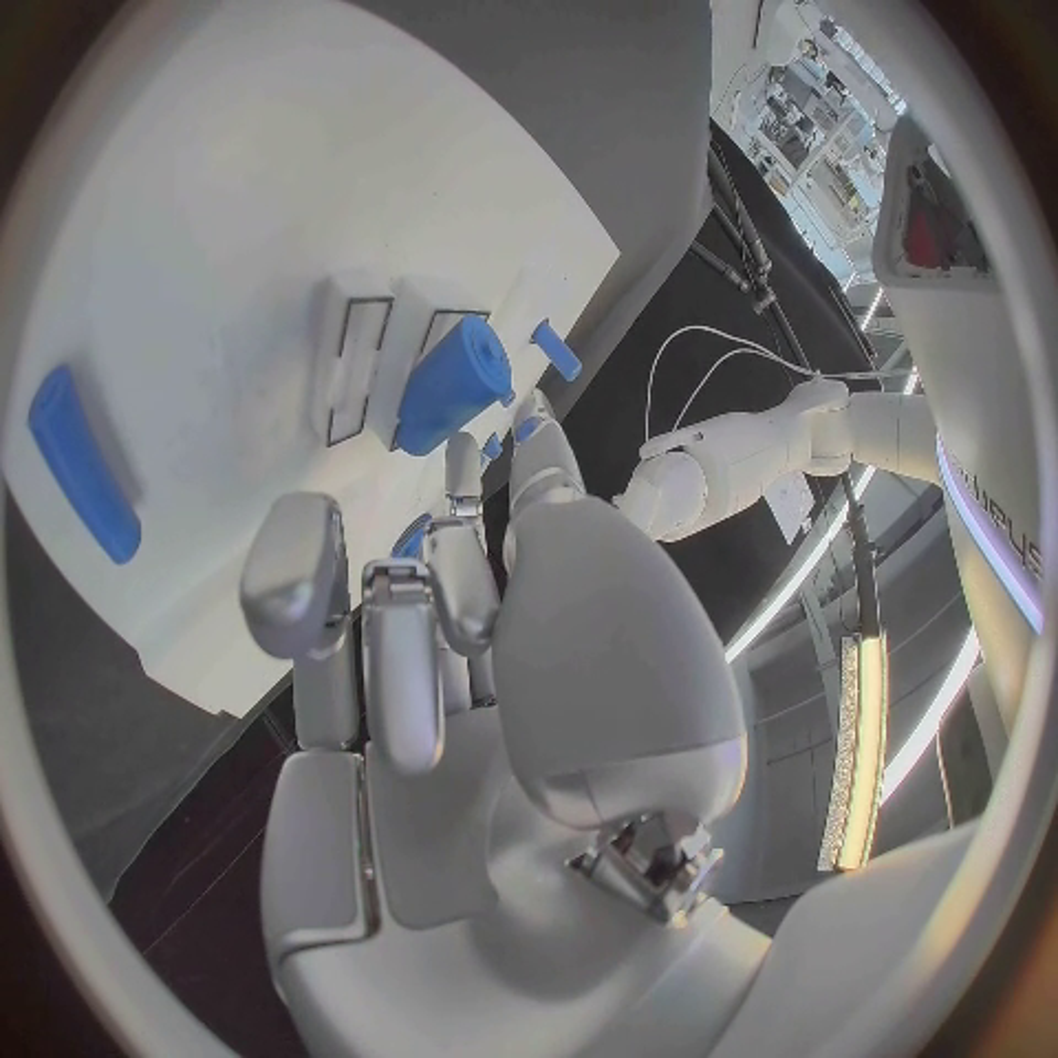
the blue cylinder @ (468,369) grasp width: 28 mm
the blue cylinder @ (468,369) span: 60 mm
